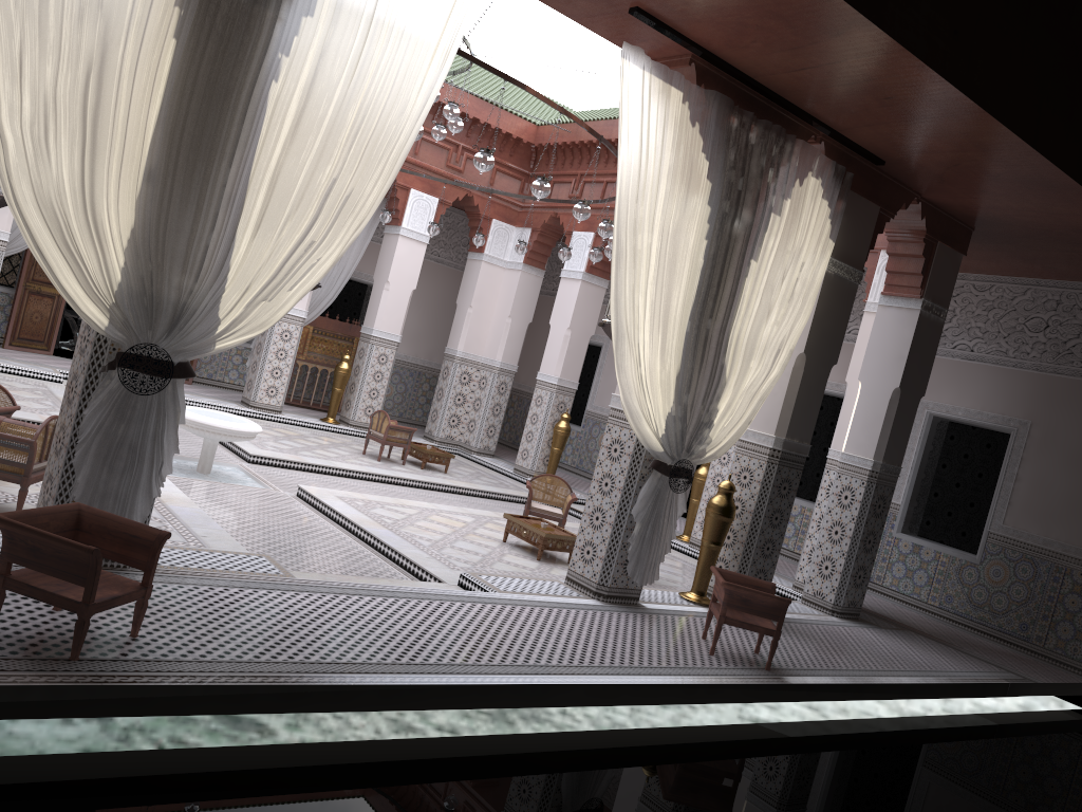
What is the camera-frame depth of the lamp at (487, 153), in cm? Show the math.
Edges: (504, 83), (490, 171)
True span across the line of sight ≈ 32.0 cm
Span in the image = √((504 − 490)² + (171 − 83)²) = 89 px
Focal length ≈ 940 px
Depth = focal length × true span ÷ span in the image = 940 × 32.0 ÷ 89 = 338.0 cm
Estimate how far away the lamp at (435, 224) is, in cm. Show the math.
Edges: (441, 185), (434, 237)
True span across the line of sight ≈ 32.2 cm
Span in the image = √((441 − 434)² + (237 − 185)²) = 52 px
Depth = focal length × true span ÷ span in the image = 940 × 32.2 ÷ 52 = 582.1 cm
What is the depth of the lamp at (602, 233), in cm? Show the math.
Edges: (605, 203), (602, 259)
True span across the line of sight ≈ 30.4 cm
Span in the image = √((605 − 602)² + (259 − 203)²) = 56 px
Depth = focal length × true span ÷ span in the image = 940 × 30.4 ÷ 56 = 510.3 cm
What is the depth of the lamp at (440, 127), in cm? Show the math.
Edges: (458, 103), (436, 141)
True span across the line of sight ≈ 22.2 cm
Span in the image = √((458 − 436)² + (141 − 103)²) = 44 px
Depth = focal length × true span ÷ span in the image = 940 × 22.2 ÷ 44 = 474.3 cm
